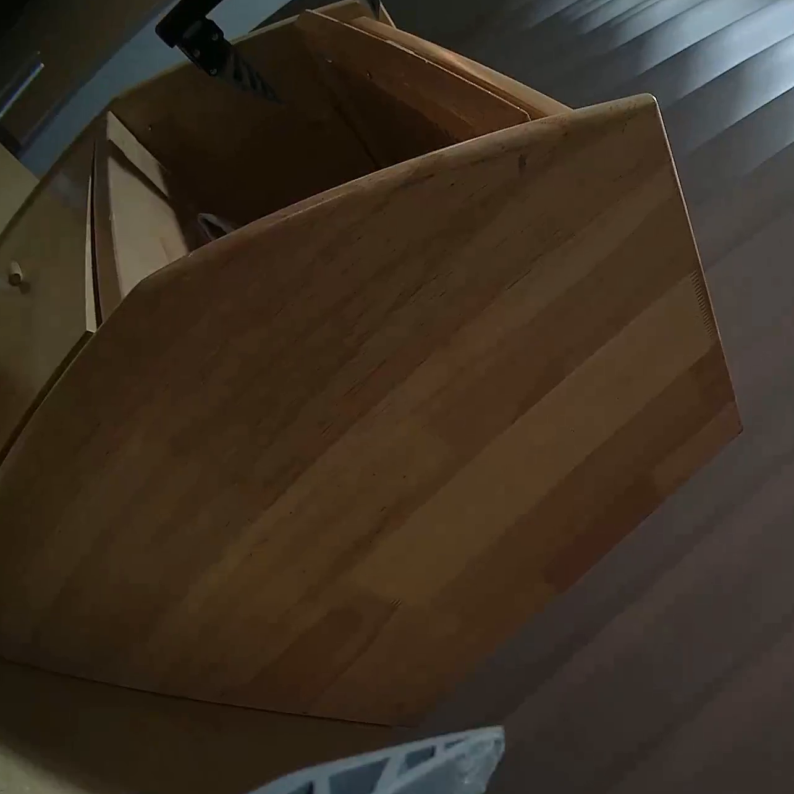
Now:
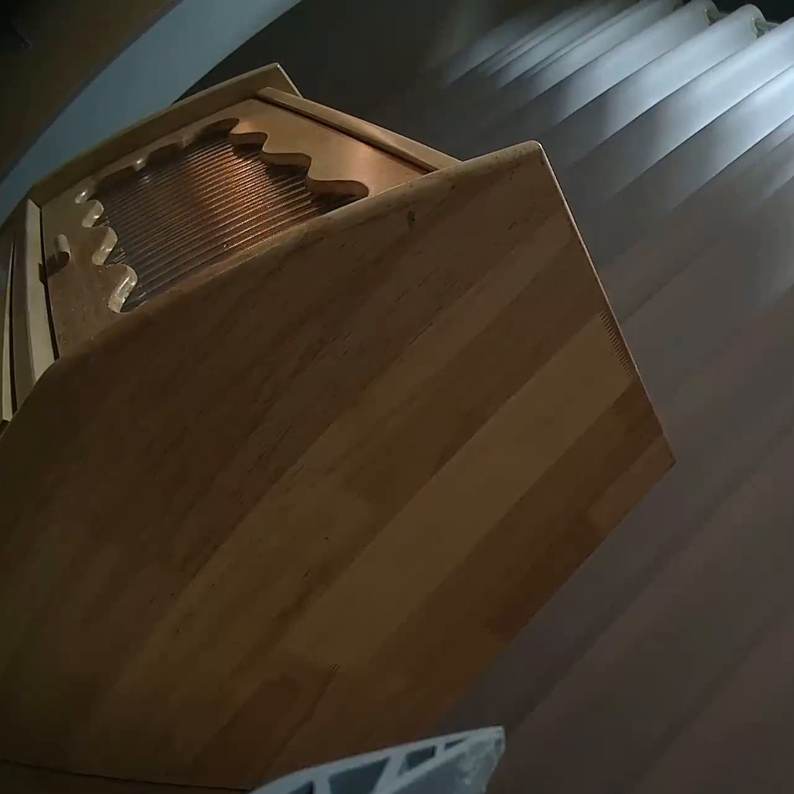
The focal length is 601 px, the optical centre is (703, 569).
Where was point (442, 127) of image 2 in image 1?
[521, 70]
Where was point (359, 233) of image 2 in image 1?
[469, 173]
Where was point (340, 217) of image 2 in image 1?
[452, 155]
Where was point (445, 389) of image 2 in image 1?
[534, 338]
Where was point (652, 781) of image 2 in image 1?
[678, 741]
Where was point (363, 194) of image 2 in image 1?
[471, 133]
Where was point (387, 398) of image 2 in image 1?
[478, 343]
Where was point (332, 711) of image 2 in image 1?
[389, 645]
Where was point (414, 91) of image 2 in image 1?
[495, 32]
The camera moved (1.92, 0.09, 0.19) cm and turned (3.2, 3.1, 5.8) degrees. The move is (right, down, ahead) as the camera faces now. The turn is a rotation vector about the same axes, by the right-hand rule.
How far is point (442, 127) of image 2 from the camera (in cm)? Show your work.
Match in image 1: (521, 70)
Lens distortion: too large to triangulate
Depth by eye: about 181.2 cm
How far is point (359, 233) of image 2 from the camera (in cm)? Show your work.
Match in image 1: (469, 173)
Lens distortion: too large to triangulate
Depth by eye: about 22.1 cm
